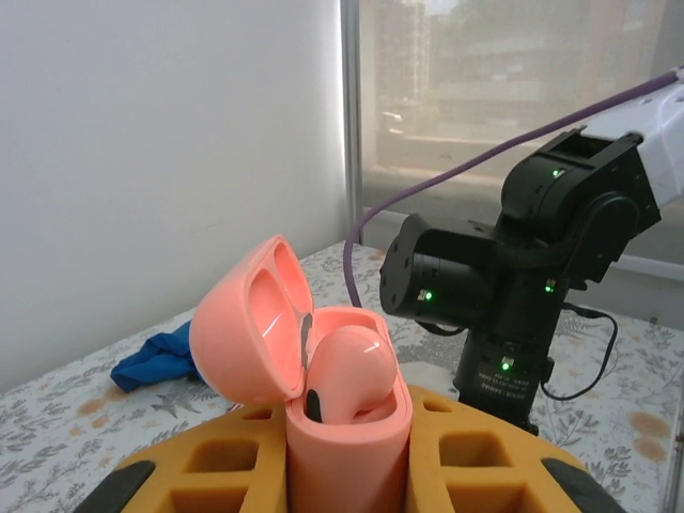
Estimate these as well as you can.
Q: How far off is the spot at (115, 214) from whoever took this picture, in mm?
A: 676 millimeters.
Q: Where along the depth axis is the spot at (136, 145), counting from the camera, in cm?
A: I'd estimate 67.6 centimeters.
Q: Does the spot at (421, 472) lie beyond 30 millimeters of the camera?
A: Yep
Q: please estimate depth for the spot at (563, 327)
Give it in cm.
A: Roughly 66.8 centimeters from the viewpoint.
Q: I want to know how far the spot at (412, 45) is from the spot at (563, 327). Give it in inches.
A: Best guess: 25.0 inches.
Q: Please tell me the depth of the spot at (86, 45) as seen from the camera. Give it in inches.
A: 23.3 inches from the camera.
